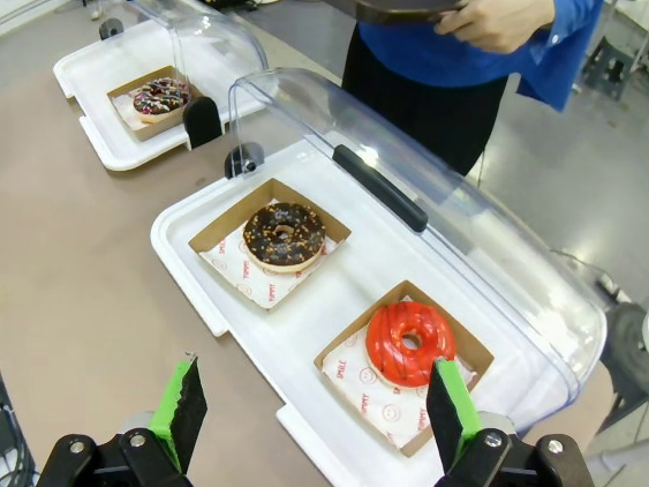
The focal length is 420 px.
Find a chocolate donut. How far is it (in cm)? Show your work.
Position in the image: (285, 234)
Edges: (243, 237), (324, 237)
Size in pixels = 324 - 243 = 81 px
Real size ≈ 9.3 cm
Depth = focal length * real size / size in pixels = 420 * 9.3 / 81 = 48.2 cm
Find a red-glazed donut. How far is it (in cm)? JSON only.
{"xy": [405, 366], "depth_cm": 38.6}
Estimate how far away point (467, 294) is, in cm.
47.2
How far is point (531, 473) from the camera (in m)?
0.081
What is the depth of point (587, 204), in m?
1.805
